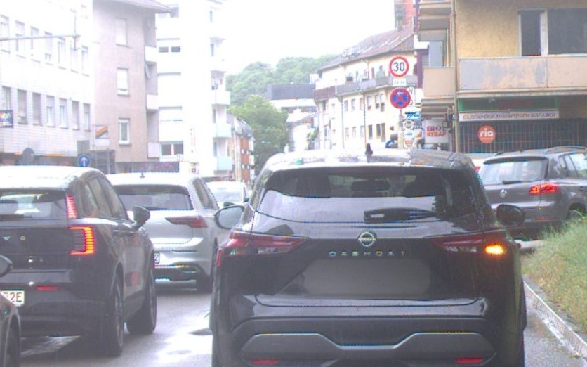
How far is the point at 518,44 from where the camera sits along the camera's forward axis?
221 feet

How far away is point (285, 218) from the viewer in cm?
1322

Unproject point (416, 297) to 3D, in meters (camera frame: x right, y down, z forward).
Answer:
(0.67, 0.61, 13.07)

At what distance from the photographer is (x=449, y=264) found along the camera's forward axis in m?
13.0

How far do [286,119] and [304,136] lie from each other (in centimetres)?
14

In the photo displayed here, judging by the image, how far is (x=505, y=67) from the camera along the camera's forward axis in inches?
2607

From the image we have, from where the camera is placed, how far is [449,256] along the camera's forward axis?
13051mm

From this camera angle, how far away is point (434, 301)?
13082mm

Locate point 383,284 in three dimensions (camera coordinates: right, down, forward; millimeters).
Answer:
(491, 547, 13109)

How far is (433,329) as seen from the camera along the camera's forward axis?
1305 cm

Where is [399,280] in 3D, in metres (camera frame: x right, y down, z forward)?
(0.58, 0.52, 13.07)

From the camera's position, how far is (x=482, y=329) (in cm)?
1305

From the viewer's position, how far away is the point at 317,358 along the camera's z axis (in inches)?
515
